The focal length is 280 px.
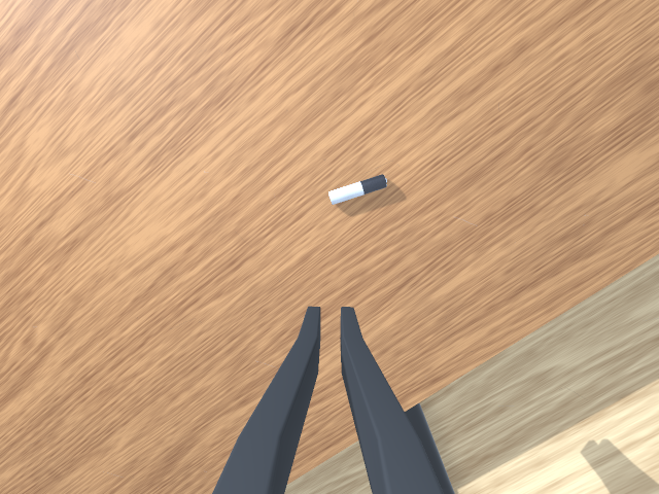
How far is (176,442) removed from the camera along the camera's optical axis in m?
0.288

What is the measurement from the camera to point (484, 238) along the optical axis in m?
0.234

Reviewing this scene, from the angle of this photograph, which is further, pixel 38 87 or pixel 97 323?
pixel 97 323

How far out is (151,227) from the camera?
23.3cm

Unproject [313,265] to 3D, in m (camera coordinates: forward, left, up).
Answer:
(0.240, 0.013, -0.015)

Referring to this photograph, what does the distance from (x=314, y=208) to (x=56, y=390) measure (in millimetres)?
304

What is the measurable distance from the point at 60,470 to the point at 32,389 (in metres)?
0.101

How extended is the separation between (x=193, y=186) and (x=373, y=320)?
187 millimetres

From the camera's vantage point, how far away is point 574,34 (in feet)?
0.648

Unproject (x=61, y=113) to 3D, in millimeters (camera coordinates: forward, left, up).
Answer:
(211, 199, 99)

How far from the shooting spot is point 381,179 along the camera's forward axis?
21.3 cm

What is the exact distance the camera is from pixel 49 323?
0.255 meters

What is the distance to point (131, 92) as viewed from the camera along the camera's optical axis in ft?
0.680

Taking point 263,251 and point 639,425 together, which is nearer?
point 263,251

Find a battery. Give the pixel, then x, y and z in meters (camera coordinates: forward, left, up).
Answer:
[357,188], at (0.214, -0.021, 0.044)

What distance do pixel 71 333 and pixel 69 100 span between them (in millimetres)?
197

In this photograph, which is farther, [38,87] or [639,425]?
[639,425]

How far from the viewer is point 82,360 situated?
264mm
